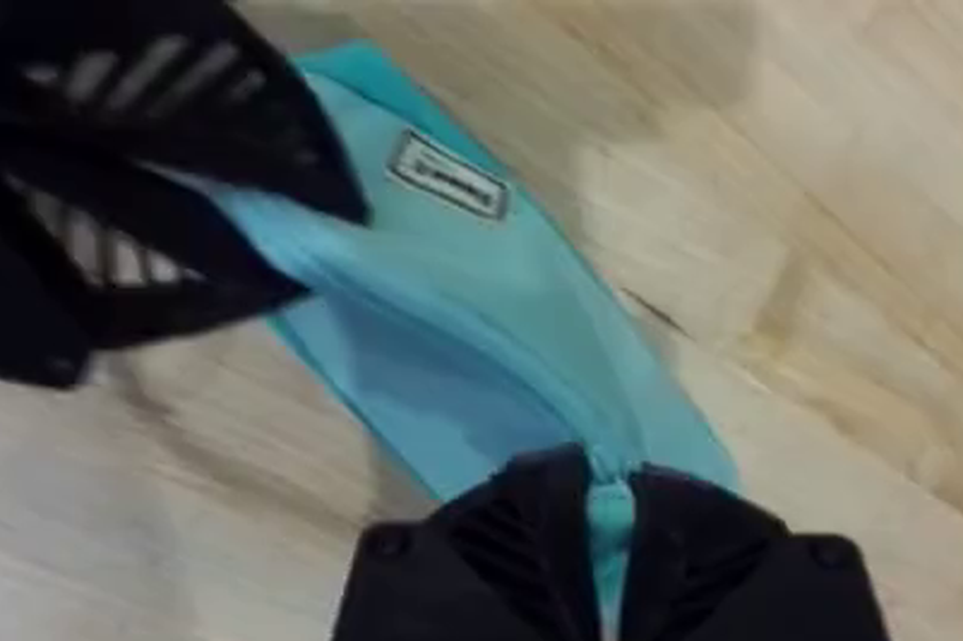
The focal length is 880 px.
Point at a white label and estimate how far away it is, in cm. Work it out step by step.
Pixel: (431, 169)
Opposite edges: (396, 150), (505, 204)
Size in the image = √((505 − 396)² + (204 − 150)²) = 122 px
Actual size ≈ 3.1 cm
Distance from the camera = focal length × actual size / size in the image = 880 × 3.1 / 122 = 22.4 cm
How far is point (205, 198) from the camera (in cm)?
17.7
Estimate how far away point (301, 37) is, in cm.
26.0
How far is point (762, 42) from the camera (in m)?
0.29
